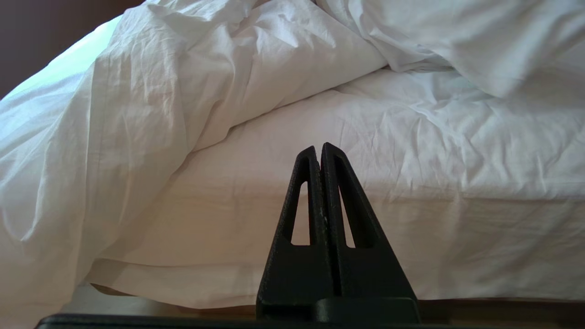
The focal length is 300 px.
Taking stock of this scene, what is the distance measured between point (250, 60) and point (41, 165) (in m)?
0.262

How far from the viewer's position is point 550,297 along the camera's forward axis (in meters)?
0.486

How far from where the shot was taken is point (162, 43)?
326 mm

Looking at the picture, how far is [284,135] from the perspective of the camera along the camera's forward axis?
0.430m

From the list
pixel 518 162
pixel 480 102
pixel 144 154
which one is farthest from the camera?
pixel 480 102

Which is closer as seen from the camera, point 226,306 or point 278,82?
point 278,82

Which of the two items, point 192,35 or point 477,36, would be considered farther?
point 477,36

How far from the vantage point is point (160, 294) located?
531 mm

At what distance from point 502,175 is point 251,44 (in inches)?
14.92

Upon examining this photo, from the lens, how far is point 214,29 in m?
0.392

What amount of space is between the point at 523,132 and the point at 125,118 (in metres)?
0.516

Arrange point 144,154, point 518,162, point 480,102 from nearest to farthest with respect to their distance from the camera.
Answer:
point 144,154 → point 518,162 → point 480,102

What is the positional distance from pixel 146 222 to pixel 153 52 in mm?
262

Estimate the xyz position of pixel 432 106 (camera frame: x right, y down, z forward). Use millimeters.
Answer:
(223, -98, 473)

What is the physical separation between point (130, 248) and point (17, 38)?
1.358 meters

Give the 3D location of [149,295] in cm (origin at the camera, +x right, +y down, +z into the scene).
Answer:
(-25.3, 22.8, 53.6)

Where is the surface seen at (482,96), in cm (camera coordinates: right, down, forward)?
(31.4, -11.9, 48.9)

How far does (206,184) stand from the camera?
0.411 metres

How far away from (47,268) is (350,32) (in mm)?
519

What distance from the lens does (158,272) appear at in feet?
1.736

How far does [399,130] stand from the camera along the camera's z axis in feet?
1.410

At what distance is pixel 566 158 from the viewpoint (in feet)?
1.305

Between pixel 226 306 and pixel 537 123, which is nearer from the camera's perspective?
pixel 537 123
